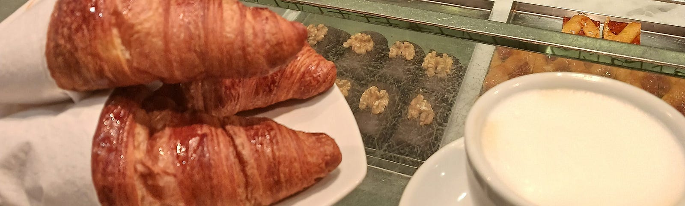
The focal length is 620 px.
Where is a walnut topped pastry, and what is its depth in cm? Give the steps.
Position in the image: (327, 40)
Endpoints: (307, 29), (344, 50)
Size in the image = √((344 − 307)² + (50 − 29)²) = 43 px
True size ≈ 3.4 cm
Depth = focal length × true size / size in the image = 620 × 3.4 / 43 = 49.0 cm
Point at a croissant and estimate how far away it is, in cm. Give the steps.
Position in the image: (264, 87)
Endpoints: (188, 104), (335, 69)
Size in the image = √((335 − 188)² + (104 − 69)²) = 151 px
True size ≈ 9.7 cm
Depth = focal length × true size / size in the image = 620 × 9.7 / 151 = 39.8 cm
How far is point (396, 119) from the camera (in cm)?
46.9
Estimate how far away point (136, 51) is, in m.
0.309
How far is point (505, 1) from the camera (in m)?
0.634
